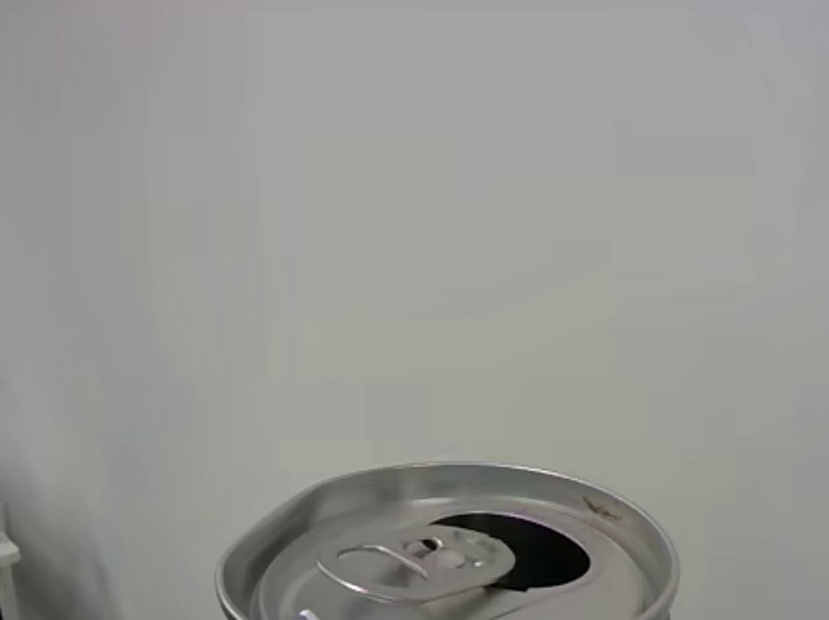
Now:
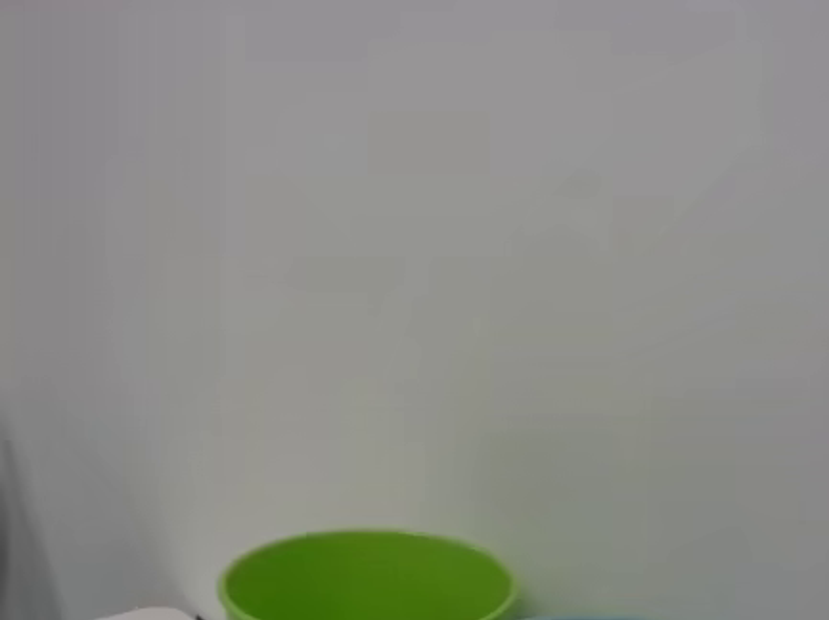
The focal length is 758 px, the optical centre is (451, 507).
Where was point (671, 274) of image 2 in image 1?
[712, 382]
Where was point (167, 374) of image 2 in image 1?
[240, 492]
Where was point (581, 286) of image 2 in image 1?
[624, 396]
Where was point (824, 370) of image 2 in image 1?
out of view
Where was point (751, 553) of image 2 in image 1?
out of view
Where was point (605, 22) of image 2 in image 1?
[619, 147]
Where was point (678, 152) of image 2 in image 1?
[705, 264]
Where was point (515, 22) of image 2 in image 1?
[533, 153]
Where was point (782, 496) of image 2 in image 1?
out of view
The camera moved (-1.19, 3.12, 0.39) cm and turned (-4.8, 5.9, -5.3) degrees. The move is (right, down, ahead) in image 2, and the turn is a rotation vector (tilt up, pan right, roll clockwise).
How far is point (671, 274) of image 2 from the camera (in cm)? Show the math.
Same point in image 1: (712, 382)
Lens distortion: small
Corrected for the turn = (712, 382) rotated by (4.8, -5.9, 5.3) degrees = (644, 342)
Parallax in y = 342 - 274 = 68 px
Pixels from centre = 342 - 507 = -165 px
Depth = (focal length * move down - pixels from centre * move ahead) / parallax = (758 * 3.12 - (-165) * 0.39) / 68 = (2364.96 - (-64.35)) / 68 = 2429.31 / 68 = 35.7 cm
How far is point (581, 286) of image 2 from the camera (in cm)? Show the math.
Same point in image 1: (624, 396)
Lens distortion: small
Corrected for the turn = (624, 396) rotated by (4.8, -5.9, 5.3) degrees = (558, 346)
Parallax in y = 346 - 286 = 60 px
Pixels from centre = 346 - 507 = -161 px
Depth = (focal length * move down - pixels from centre * move ahead) / parallax = (758 * 3.12 - (-161) * 0.39) / 60 = (2364.96 - (-62.79)) / 60 = 2427.75 / 60 = 40.5 cm
